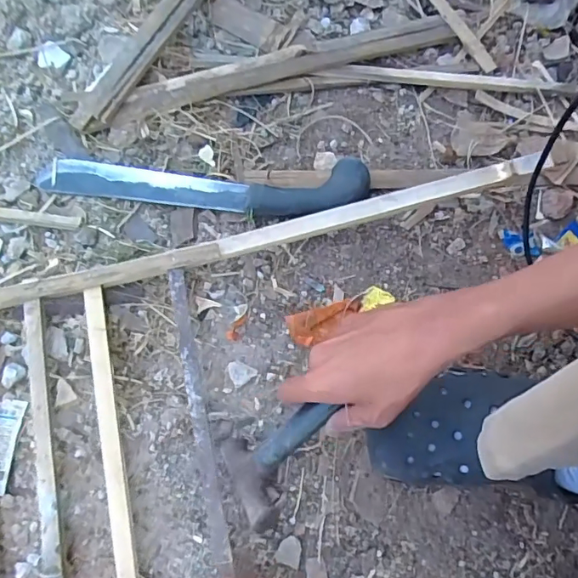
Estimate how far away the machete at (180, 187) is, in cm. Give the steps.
Endpoints: (37, 187), (370, 187)
Real size ≈ 38.0 cm
Size in pixels = 370 − 37 = 333 px
Focal length ≈ 490 px
Depth = focal length × real size / size in pixels = 490 × 38.0 / 333 = 55.9 cm
